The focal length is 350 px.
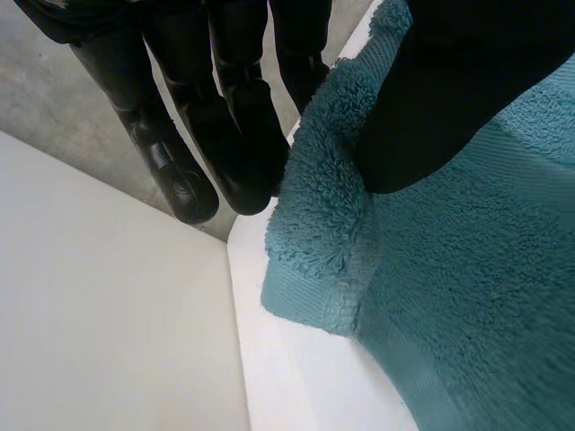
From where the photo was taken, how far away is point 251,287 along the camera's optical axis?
401 millimetres

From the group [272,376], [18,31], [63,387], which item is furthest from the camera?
[18,31]

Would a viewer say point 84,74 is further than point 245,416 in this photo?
Yes

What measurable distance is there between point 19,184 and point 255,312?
303mm

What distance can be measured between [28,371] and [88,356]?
0.039 metres

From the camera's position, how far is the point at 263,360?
0.983ft

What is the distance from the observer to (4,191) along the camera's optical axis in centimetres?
36.7

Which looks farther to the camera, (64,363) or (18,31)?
(18,31)

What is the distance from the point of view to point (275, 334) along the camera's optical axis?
0.302 metres

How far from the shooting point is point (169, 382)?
0.279 metres

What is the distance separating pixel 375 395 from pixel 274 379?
0.113 meters

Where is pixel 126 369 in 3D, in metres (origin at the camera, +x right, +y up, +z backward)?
(-0.124, -0.115, -0.267)

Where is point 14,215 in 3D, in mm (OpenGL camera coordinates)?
(-269, 3, -344)

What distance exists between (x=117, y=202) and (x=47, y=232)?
146 millimetres

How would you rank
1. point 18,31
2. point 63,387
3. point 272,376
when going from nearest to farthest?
point 63,387
point 272,376
point 18,31

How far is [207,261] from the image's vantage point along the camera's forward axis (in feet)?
1.630

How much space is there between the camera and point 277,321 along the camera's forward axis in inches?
12.19

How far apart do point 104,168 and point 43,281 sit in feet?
0.920

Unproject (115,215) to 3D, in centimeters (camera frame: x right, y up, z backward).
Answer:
(-22.5, 0.3, -45.8)

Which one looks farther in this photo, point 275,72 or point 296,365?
point 275,72

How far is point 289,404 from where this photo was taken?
0.785 ft

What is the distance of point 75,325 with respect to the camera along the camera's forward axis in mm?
275

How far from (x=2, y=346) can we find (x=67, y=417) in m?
0.067
